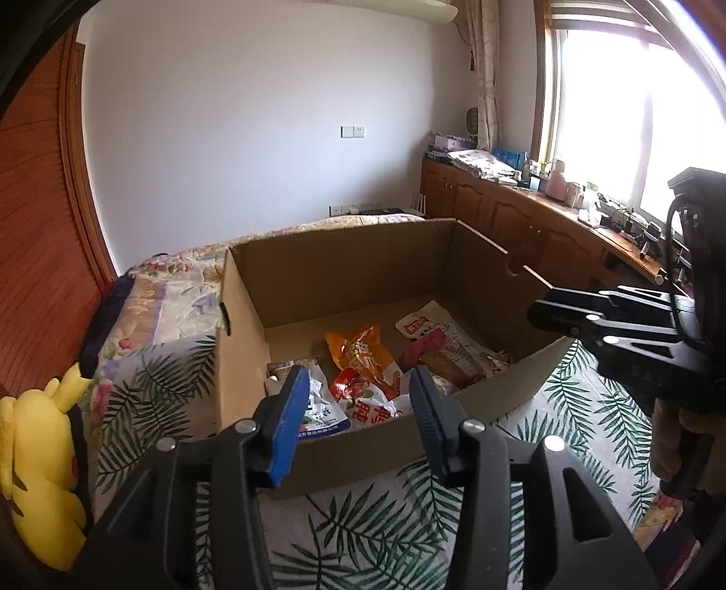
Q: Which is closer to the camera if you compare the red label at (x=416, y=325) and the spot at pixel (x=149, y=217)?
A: The red label at (x=416, y=325).
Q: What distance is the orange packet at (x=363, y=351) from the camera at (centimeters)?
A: 31.0 centimeters.
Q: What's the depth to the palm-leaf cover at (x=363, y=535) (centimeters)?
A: 16.7 centimeters.
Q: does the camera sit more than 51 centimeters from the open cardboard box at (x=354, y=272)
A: No.
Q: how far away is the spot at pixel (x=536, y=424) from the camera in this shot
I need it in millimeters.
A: 246 millimeters.
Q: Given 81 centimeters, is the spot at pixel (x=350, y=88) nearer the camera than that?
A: No.
